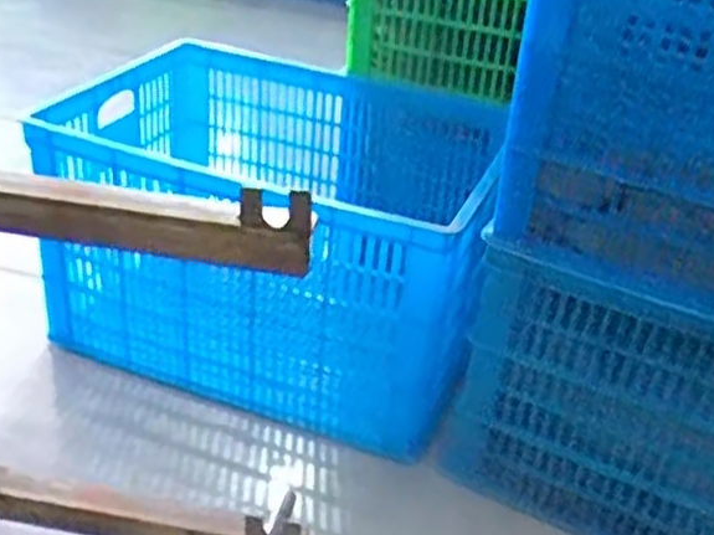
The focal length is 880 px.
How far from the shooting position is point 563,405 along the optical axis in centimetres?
115.0

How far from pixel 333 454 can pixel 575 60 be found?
690 millimetres

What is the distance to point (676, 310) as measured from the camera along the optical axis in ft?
3.274

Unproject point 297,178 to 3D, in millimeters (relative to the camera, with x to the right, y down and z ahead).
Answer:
(-121, -182, 1790)

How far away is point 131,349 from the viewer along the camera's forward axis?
4.637 ft

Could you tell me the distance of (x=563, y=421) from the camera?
3.808ft

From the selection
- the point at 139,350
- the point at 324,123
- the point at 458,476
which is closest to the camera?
the point at 458,476

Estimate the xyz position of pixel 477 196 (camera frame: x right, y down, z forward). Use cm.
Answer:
(14.7, -8.6, 107.5)

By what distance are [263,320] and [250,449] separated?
20.3 centimetres

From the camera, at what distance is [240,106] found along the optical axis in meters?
1.754

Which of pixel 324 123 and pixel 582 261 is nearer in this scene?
pixel 582 261

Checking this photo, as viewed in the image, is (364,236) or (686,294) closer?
(686,294)

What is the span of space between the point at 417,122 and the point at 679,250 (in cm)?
74.0

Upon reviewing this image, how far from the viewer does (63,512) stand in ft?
1.888

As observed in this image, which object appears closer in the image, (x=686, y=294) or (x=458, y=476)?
(x=686, y=294)

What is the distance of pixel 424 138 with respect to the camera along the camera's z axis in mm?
1639

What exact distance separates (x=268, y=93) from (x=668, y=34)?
965 millimetres

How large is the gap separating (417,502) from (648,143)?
1.913ft

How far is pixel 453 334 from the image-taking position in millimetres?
1156

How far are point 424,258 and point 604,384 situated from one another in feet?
0.902

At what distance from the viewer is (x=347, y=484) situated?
4.201 feet

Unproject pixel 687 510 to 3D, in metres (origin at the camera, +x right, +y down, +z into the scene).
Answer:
(0.428, 0.315, 1.143)

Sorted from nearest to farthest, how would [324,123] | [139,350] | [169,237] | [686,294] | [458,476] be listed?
[169,237]
[686,294]
[458,476]
[139,350]
[324,123]
